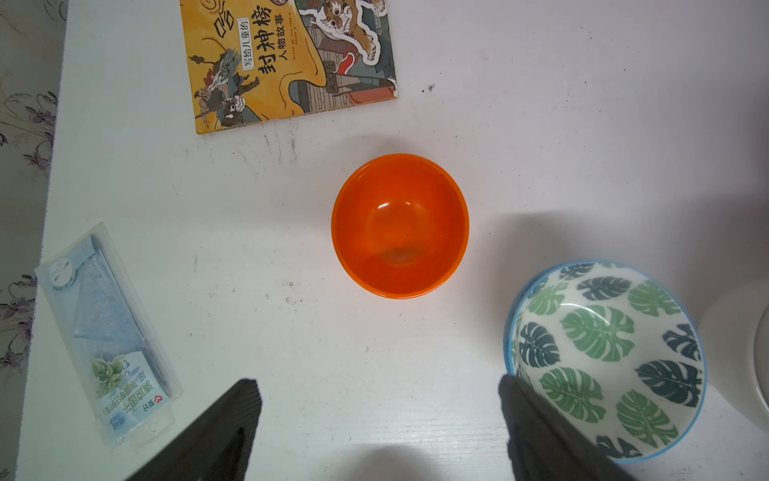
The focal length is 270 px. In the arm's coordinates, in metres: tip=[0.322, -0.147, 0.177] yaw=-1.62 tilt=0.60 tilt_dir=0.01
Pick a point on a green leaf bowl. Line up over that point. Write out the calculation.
Green leaf bowl: pixel (602, 341)
Spot straight below the gripper: (387, 316)
Error right in the picture ≈ 0.178 m
Error up in the picture ≈ -0.014 m
Picture right, in the arm's axes = (cos(yaw), sin(yaw)) = (cos(-1.62), sin(-1.62)) = (-0.049, -0.999)
Picture up, in the arm's axes = (-sin(yaw), cos(yaw)) = (0.999, -0.049)
Move = error right * picture right + error up * picture up = 0.178 * (-0.049, -0.999) + (-0.014) * (0.999, -0.049) = (-0.023, -0.177) m
Goal = tip + move = (0.322, -0.147) + (-0.023, -0.177) = (0.299, -0.324) m
Distance to move = sqrt((-0.023)^2 + (-0.177)^2) = 0.178 m
Already lined up (within 0.02 m)? 0.178 >= 0.02, so no
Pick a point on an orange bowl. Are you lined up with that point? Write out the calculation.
Orange bowl: pixel (399, 217)
Spot straight below the gripper: (387, 316)
Error right in the picture ≈ 0.013 m
Error up in the picture ≈ 0.090 m
Picture right, in the arm's axes = (cos(yaw), sin(yaw)) = (cos(-1.62), sin(-1.62)) = (-0.049, -0.999)
Picture up, in the arm's axes = (-sin(yaw), cos(yaw)) = (0.999, -0.049)
Move = error right * picture right + error up * picture up = 0.013 * (-0.049, -0.999) + 0.090 * (0.999, -0.049) = (0.089, -0.017) m
Goal = tip + move = (0.322, -0.147) + (0.089, -0.017) = (0.411, -0.164) m
Distance to move = sqrt(0.089^2 + (-0.017)^2) = 0.091 m
Lined up (within 0.02 m)? 0.091 >= 0.02, so no
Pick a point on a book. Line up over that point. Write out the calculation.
Book: pixel (281, 59)
Spot straight below the gripper: (387, 316)
Error right in the picture ≈ -0.115 m
Error up in the picture ≈ 0.263 m
Picture right, in the arm's axes = (cos(yaw), sin(yaw)) = (cos(-1.62), sin(-1.62)) = (-0.049, -0.999)
Picture up, in the arm's axes = (-sin(yaw), cos(yaw)) = (0.999, -0.049)
Move = error right * picture right + error up * picture up = -0.115 * (-0.049, -0.999) + 0.263 * (0.999, -0.049) = (0.268, 0.102) m
Goal = tip + move = (0.322, -0.147) + (0.268, 0.102) = (0.590, -0.045) m
Distance to move = sqrt(0.268^2 + 0.102^2) = 0.287 m
Already lined up (within 0.02 m)? 0.287 >= 0.02, so no
